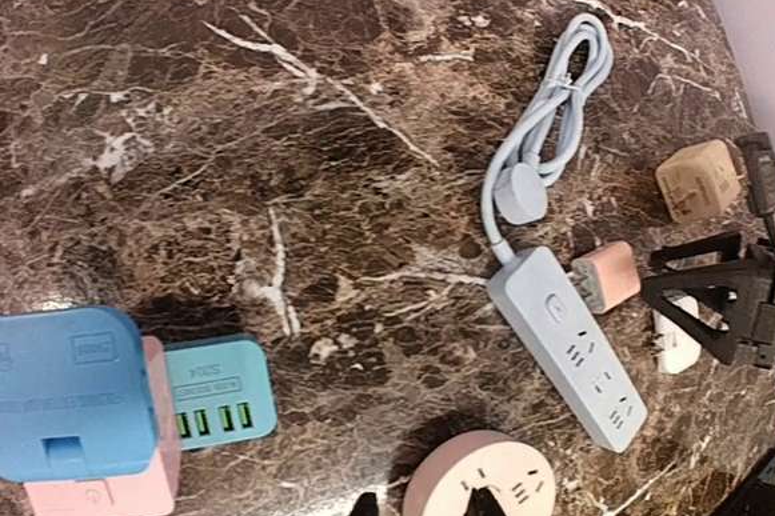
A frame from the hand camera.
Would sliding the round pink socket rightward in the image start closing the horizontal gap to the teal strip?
no
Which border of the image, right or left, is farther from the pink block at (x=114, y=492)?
right
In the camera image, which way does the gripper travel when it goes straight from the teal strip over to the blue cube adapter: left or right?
left
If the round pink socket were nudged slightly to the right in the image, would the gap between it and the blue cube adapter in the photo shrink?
no
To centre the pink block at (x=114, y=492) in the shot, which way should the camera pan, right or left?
left
